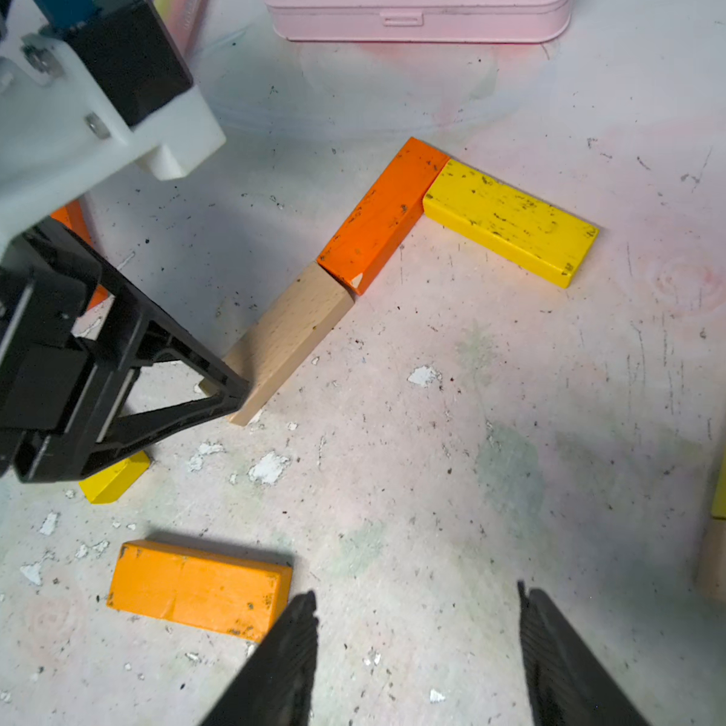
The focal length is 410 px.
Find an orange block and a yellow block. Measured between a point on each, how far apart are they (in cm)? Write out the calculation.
Orange block: pixel (364, 243), depth: about 22.5 cm
Yellow block: pixel (521, 228), depth: about 21.2 cm
Gap across the image: about 8.3 cm
Depth gap = 22.5 - 21.2 = 1.3 cm
Total distance = sqrt(gap across the image^2 + depth gap^2) = sqrt(8.3^2 + 1.3^2) = 8.4 cm
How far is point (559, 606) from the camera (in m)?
0.18
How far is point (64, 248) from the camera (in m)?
0.13
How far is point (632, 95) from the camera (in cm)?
23.8
